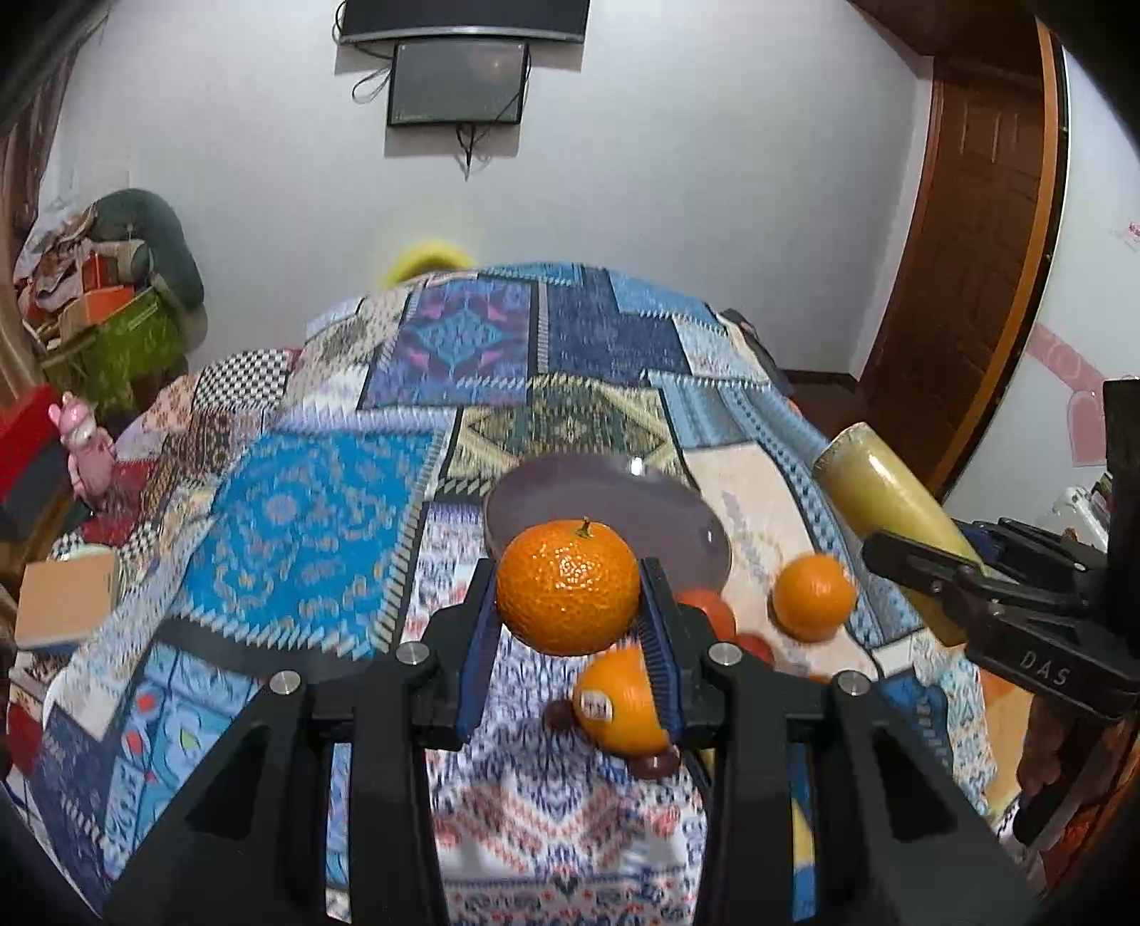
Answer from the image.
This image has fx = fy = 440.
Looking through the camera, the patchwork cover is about 0.318 meters away.
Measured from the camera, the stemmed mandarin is 0.099 meters away.
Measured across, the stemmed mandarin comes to 0.035 meters.
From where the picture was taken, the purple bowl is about 0.372 meters away.
